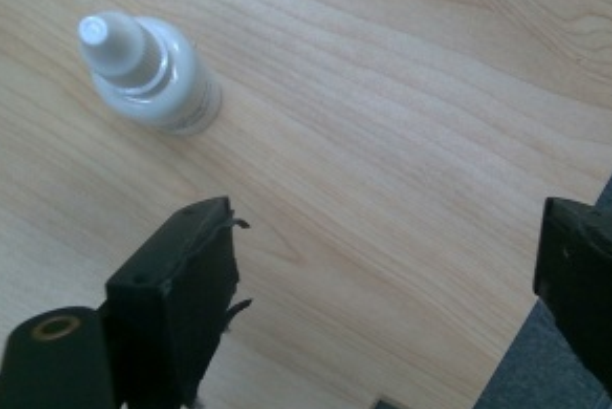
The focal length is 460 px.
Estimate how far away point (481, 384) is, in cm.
20.1
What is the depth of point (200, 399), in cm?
18.8
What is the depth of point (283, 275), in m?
0.19
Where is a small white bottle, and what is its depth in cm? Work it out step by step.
Pixel: (154, 80)
Edges: (111, 106), (182, 35)
Size in pixels = sqrt((182 - 111)**2 + (106 - 35)**2) = 100 px
Physical size ~ 2.9 cm
Depth = focal length * physical size / size in pixels = 460 * 2.9 / 100 = 13.3 cm
